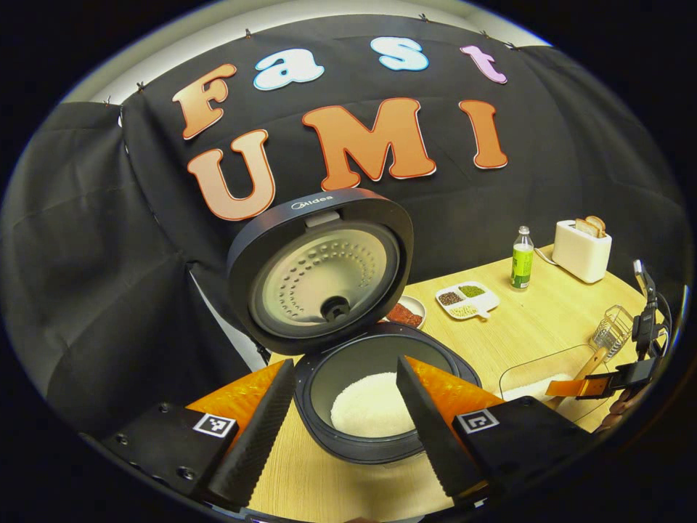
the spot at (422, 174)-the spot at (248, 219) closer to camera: the spot at (422, 174)
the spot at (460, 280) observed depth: 699 mm
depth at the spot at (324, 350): 347 mm
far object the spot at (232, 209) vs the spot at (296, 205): the spot at (232, 209)
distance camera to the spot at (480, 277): 678 mm
